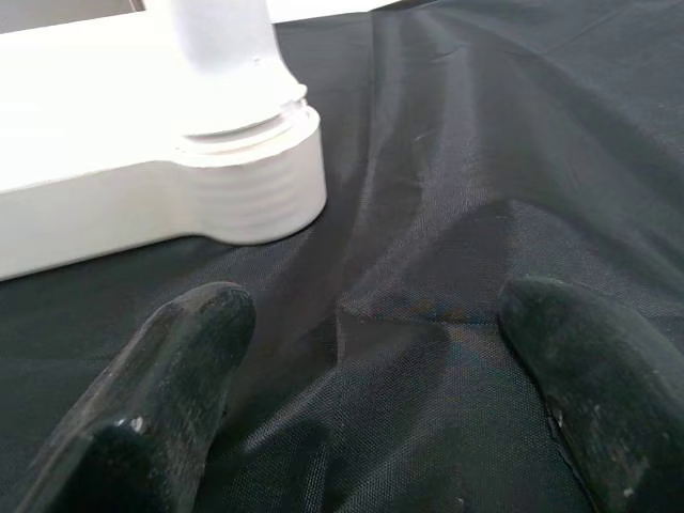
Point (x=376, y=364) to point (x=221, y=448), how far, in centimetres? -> around 3.6 centimetres
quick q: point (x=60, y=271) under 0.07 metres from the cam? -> no
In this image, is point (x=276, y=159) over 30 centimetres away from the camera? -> no
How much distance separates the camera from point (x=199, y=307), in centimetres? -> around 8.0 centimetres
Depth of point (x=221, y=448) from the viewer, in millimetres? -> around 86 millimetres
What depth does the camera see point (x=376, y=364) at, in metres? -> around 0.095 metres
